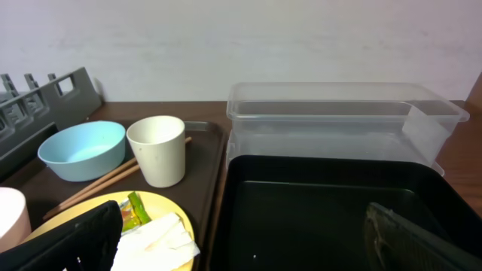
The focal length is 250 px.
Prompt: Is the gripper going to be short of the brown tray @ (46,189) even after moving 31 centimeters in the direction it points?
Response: No

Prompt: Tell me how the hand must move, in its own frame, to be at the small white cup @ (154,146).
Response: Left: 10.4 centimeters, down: 6.6 centimeters, forward: 19.3 centimeters

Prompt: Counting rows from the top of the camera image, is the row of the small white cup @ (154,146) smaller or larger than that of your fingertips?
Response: Smaller

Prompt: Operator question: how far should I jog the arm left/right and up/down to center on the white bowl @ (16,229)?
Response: Left: 22.4 centimeters, down: 11.7 centimeters

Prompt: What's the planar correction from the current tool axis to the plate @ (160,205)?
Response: Left: 10.1 centimeters, down: 13.9 centimeters

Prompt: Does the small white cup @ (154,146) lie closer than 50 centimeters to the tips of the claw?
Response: Yes

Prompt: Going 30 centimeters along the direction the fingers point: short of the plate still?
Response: No

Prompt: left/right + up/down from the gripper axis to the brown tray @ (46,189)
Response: Left: 27.7 centimeters, down: 14.4 centimeters

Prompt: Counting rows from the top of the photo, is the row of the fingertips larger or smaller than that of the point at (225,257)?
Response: Smaller

